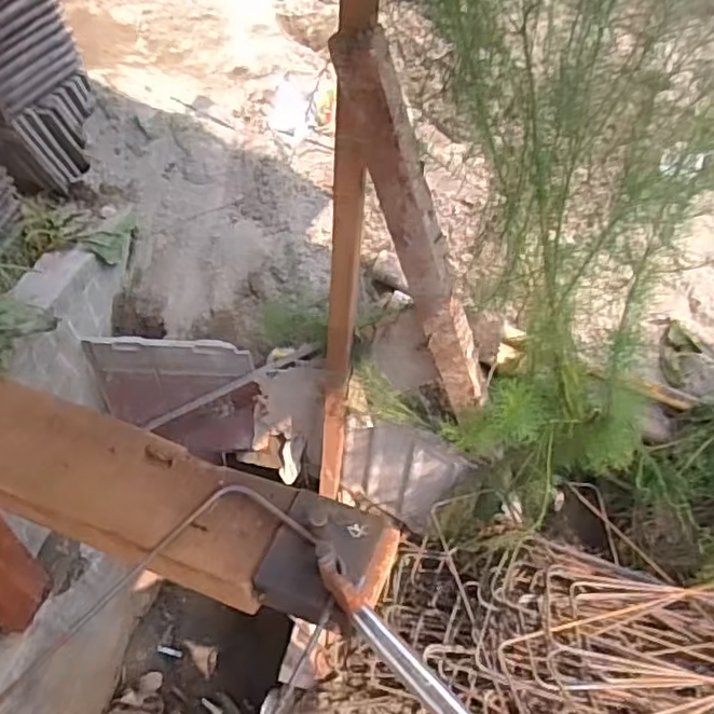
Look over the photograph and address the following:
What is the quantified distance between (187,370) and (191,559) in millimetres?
971

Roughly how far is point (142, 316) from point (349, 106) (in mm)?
1071

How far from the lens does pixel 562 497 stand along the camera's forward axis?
135.0cm

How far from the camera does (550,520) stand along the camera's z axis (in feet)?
4.695

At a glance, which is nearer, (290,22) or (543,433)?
(543,433)

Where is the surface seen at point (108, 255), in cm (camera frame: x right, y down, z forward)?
(-59.3, -24.3, 157.7)

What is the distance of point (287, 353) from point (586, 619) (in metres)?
0.776

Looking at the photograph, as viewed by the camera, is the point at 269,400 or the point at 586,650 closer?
the point at 586,650

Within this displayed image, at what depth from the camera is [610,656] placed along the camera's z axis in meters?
1.044

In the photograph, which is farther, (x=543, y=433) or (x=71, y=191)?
(x=71, y=191)

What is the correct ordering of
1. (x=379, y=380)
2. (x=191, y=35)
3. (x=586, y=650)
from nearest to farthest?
(x=586, y=650) → (x=379, y=380) → (x=191, y=35)

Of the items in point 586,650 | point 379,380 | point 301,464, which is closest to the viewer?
point 586,650

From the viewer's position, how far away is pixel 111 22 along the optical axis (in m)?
2.065

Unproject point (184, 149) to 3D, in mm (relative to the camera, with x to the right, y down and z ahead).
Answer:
(-435, -524, 1670)

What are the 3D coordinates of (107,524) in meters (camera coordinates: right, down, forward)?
(-0.228, 0.153, 0.605)

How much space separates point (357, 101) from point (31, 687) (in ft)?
4.588

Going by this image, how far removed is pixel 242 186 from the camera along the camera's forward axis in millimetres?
1630

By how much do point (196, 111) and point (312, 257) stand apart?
1.837ft

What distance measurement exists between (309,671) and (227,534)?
33.79 inches

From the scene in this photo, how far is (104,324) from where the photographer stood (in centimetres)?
163.7

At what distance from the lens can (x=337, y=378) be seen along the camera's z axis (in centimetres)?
120.6

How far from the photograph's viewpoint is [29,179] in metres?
1.624

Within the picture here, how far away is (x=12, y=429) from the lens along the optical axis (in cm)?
68.7
